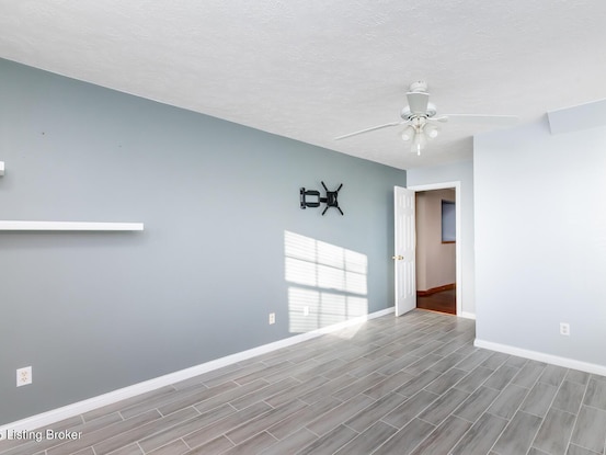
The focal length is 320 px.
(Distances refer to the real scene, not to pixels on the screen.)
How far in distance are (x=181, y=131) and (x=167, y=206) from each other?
0.74 meters

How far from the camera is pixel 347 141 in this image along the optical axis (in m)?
4.18

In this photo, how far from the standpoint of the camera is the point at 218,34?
6.56 ft

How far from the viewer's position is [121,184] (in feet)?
9.22

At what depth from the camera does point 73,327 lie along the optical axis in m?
2.55

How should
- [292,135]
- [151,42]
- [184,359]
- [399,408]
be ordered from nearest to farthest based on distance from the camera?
[151,42] < [399,408] < [184,359] < [292,135]

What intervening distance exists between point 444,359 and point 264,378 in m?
1.92

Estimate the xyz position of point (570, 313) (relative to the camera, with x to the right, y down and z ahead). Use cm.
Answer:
(270, 86, 317)

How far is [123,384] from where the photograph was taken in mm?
2762

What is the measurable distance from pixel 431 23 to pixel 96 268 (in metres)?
2.94

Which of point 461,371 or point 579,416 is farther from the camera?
point 461,371

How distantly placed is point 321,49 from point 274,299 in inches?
105

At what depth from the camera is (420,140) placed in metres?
2.54

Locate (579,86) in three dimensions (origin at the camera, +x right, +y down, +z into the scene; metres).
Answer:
(2.26, -1.16, 2.57)

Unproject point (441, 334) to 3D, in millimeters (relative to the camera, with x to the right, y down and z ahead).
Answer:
(1837, 1425, 4232)

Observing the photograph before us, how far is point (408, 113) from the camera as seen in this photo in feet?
8.13

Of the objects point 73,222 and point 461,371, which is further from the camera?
point 461,371

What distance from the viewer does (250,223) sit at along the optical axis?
365cm

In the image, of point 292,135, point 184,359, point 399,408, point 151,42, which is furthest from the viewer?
point 292,135

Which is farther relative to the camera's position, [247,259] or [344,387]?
[247,259]

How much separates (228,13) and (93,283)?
87.3 inches

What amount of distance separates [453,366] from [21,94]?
434 centimetres

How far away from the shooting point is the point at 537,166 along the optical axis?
338cm
